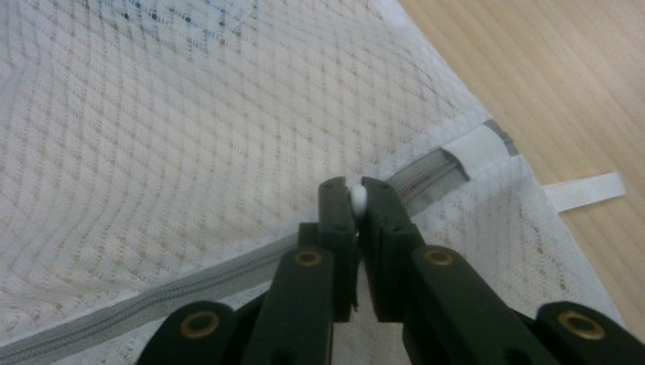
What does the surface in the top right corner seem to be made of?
Light-coloured wood or wood-effect laminate
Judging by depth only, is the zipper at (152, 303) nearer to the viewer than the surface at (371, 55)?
yes
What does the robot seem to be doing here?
It seems to be opening or closing the zip on a white mesh bag, gripping a small white piece that may be the pull.
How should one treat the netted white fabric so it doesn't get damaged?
Keep it flat and move it gently so the holes don't snag or tear.
